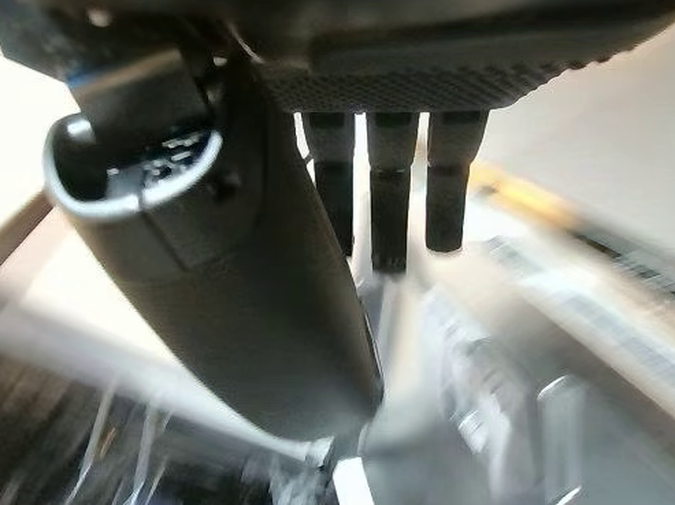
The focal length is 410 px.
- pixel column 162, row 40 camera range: 5 cm
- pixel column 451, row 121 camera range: 12 cm
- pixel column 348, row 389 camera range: 9 cm
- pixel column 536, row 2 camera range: 5 cm
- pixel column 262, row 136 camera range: 6 cm
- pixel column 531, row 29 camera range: 5 cm
